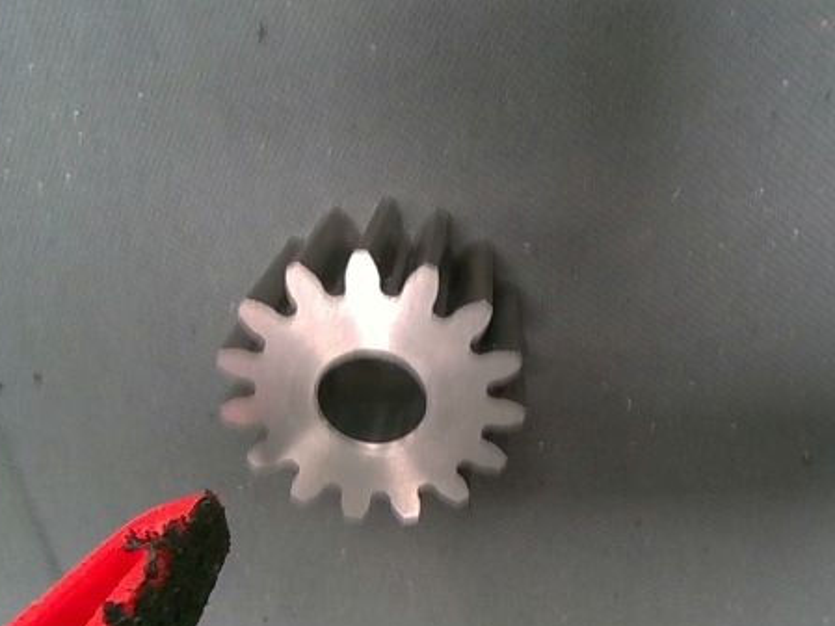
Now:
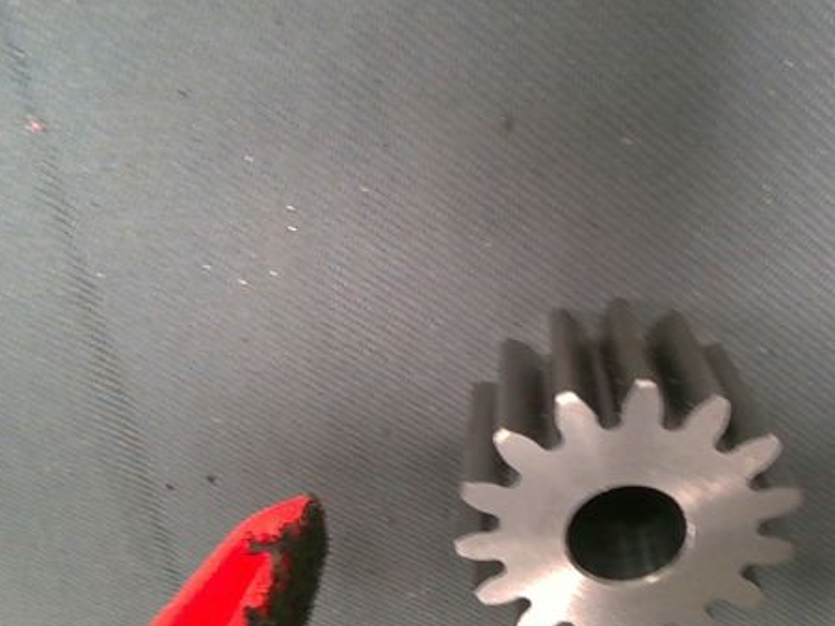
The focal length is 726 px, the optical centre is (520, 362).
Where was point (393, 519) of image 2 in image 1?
[212, 413]
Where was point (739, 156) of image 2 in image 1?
[478, 61]
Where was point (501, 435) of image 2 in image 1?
[244, 303]
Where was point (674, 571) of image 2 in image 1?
[420, 433]
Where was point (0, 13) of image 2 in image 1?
out of view
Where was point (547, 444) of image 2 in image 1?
[285, 311]
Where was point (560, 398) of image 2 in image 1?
[291, 267]
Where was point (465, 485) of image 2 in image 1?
[220, 351]
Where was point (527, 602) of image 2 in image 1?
[296, 468]
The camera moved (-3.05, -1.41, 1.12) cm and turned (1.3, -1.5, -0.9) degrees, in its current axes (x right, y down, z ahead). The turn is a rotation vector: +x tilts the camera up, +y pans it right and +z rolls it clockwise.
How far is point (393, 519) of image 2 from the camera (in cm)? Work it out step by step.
Same point in image 1: (212, 413)
Lens distortion: small
With the camera's turn undone = (212, 413) rotated by (-1.3, 1.5, 0.9) degrees = (233, 424)
Shift in x = 233 - 393 = -160 px
Pixels from centre = 233 - 520 = -287 px
Depth = (focal length * move right - pixels from centre * move ahead) / shift = (726 * (-3.05) - (-287) * 1.12) / (-160) = (-2214.3 - (-321.44)) / (-160) = -1892.86 / (-160) = 11.8 cm
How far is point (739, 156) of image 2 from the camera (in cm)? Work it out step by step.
Same point in image 1: (478, 61)
Lens distortion: small
With the camera's turn undone = (478, 61) rotated by (-1.3, 1.5, 0.9) degrees = (502, 80)
Shift in x = 502 - 739 = -237 px
Pixels from centre = 502 - 520 = -18 px
Depth = (focal length * move right - pixels from centre * move ahead) / shift = (726 * (-3.05) - (-18) * 1.12) / (-237) = (-2214.3 - (-20.16)) / (-237) = -2194.14 / (-237) = 9.3 cm
